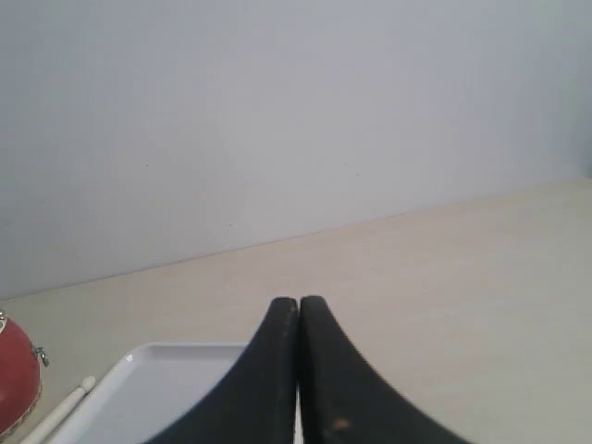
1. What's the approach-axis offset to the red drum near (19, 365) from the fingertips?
About 27.1 centimeters.
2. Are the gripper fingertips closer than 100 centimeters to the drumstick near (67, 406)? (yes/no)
Yes.
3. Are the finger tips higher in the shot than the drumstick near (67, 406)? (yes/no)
Yes.
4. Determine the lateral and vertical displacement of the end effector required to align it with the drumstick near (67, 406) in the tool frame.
22.2 centimeters left and 27.0 centimeters down.
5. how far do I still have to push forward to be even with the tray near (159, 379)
About 26.8 centimeters.
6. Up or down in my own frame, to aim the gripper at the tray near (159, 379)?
Down.
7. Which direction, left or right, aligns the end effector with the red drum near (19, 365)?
Left.
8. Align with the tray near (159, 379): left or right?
Left.
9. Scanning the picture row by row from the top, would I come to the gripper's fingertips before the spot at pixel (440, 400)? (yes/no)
Yes.
